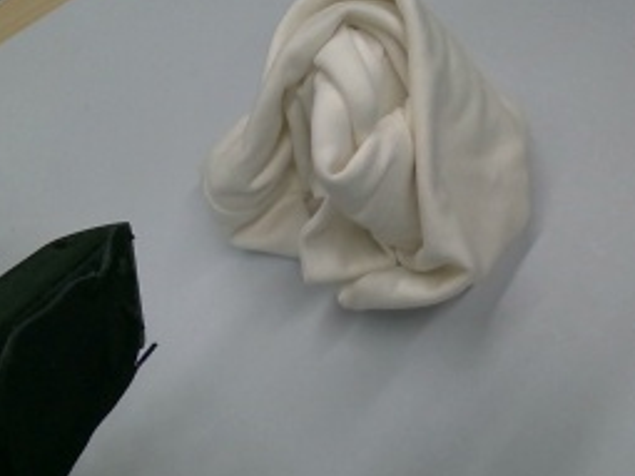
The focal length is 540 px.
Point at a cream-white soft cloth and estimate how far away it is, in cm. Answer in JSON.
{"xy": [364, 180], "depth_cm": 17.5}
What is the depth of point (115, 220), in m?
0.259
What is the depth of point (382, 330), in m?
0.212
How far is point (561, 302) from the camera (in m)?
0.210
